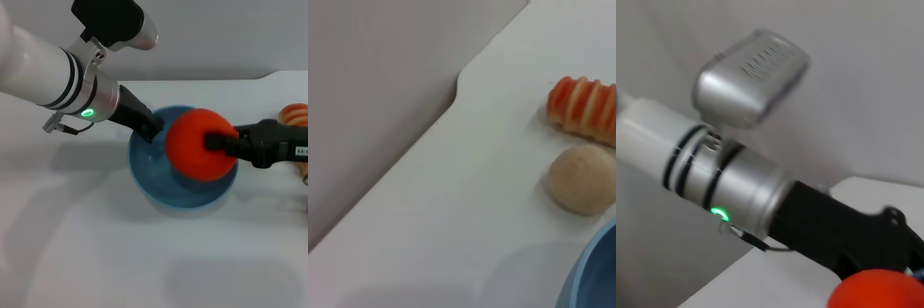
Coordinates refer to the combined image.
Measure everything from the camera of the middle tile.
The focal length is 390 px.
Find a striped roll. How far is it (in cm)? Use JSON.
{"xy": [609, 115], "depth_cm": 36.2}
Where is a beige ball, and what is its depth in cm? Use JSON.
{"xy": [587, 177], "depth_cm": 31.2}
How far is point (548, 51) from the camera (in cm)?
48.4
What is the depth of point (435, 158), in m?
0.393
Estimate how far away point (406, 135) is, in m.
0.433
